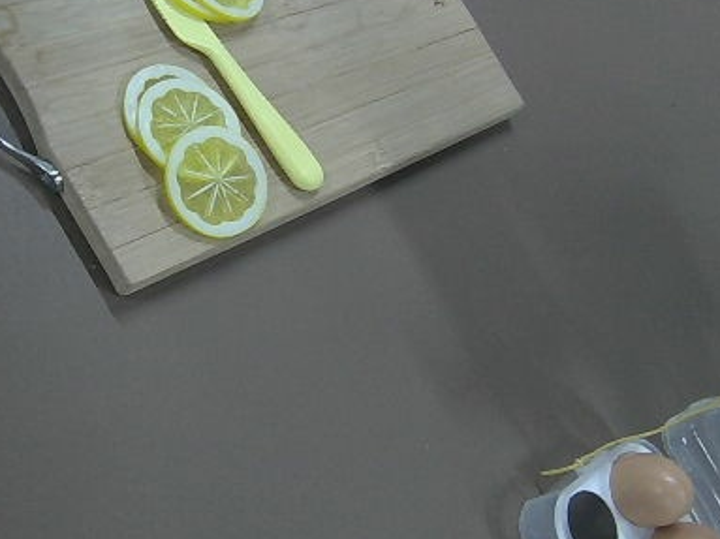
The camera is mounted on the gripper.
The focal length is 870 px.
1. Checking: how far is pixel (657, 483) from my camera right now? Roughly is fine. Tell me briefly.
Maybe 500 mm.
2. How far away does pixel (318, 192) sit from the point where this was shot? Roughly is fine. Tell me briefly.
That's 498 mm.
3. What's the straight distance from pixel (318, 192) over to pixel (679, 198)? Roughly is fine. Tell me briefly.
roughly 348 mm
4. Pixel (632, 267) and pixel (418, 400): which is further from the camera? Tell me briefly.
Pixel (632, 267) is farther.
